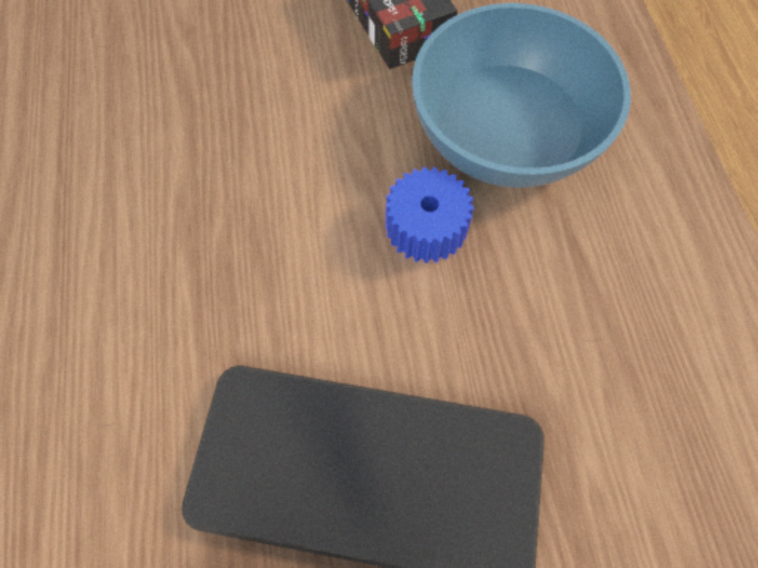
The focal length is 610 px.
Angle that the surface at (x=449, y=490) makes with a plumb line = 90 deg
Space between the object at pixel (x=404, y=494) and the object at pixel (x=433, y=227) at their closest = 71 millimetres
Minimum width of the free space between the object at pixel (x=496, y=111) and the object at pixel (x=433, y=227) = 6 millimetres
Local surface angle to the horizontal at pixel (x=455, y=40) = 73 deg
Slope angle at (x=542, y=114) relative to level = 0 deg
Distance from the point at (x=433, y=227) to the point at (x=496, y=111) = 100 millimetres
